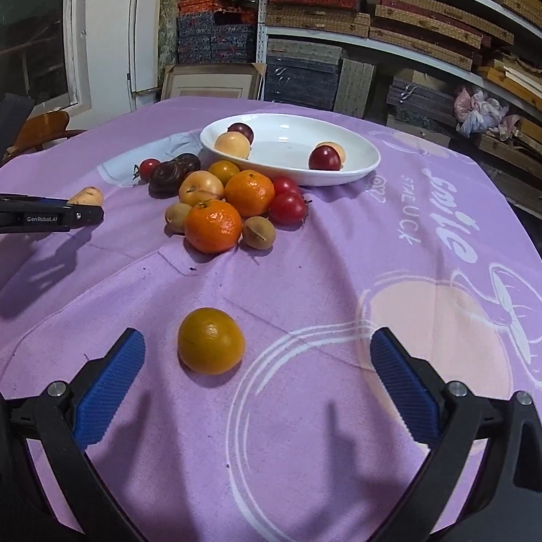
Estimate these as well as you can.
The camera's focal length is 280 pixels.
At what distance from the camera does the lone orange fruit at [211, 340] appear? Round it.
about 5 in
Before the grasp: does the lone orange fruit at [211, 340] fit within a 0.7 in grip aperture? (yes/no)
no
